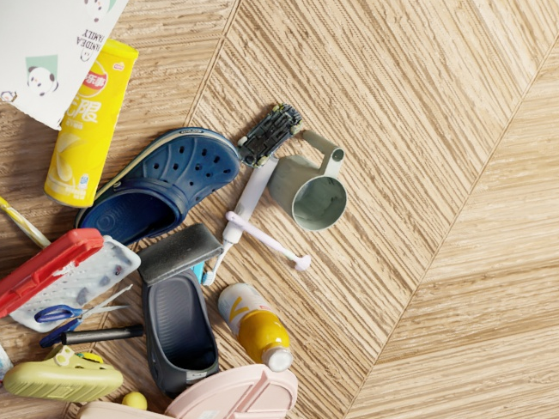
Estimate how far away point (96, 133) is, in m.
0.977
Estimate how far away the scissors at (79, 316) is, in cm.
113.4
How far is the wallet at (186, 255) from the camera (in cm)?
111.7
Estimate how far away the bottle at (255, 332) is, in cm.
115.4
